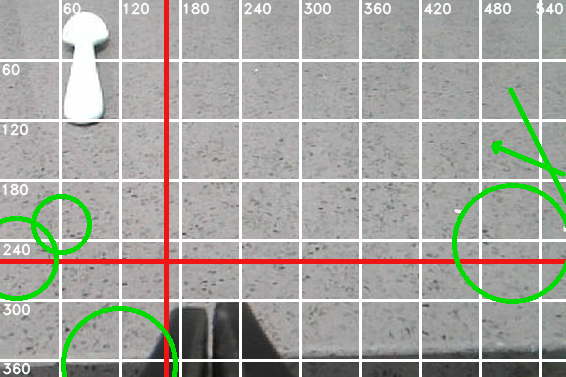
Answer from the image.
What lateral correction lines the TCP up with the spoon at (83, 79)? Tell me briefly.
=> My estimate is 68 mm to the left.
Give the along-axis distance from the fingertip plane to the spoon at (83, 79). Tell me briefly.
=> 287 mm more.
